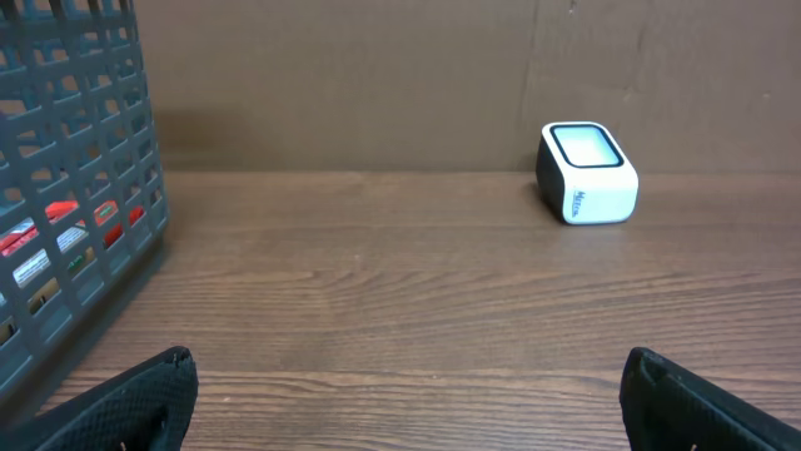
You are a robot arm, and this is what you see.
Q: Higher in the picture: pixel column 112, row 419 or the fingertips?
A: the fingertips
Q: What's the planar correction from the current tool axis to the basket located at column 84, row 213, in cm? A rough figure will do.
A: left by 24 centimeters and down by 5 centimeters
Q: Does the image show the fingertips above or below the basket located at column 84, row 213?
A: below
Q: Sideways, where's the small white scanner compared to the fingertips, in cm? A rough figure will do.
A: right by 21 centimeters
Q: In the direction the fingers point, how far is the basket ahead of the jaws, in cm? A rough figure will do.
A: 20 centimeters
